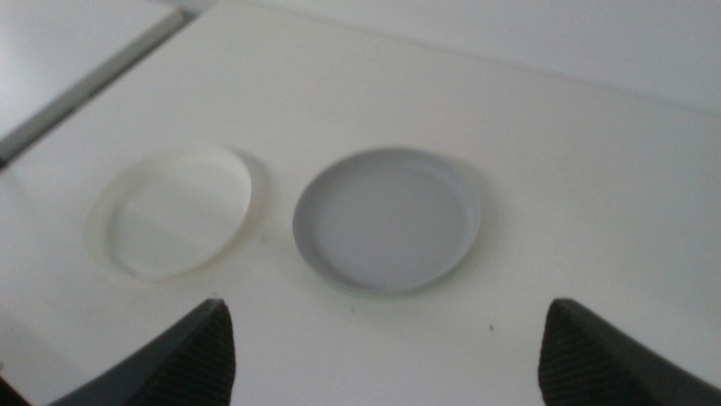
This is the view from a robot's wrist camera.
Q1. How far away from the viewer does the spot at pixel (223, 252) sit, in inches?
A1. It's about 20.9 inches away.

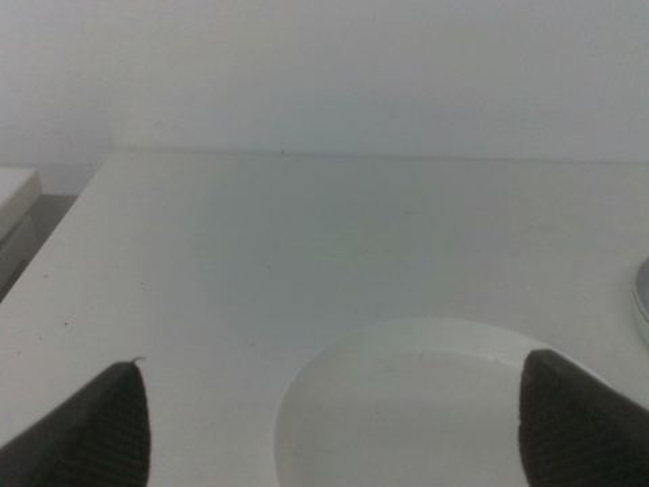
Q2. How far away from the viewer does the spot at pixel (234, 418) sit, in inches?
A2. It's about 12.7 inches away.

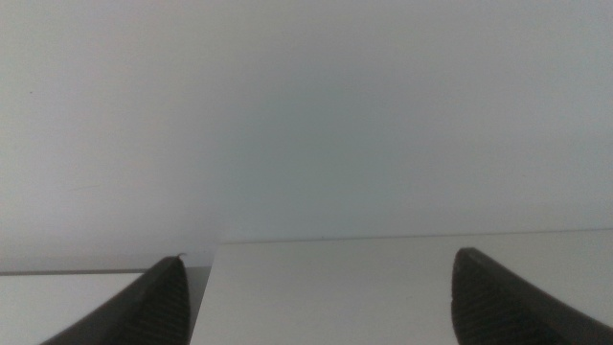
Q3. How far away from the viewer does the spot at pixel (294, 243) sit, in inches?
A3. It's about 27.3 inches away.

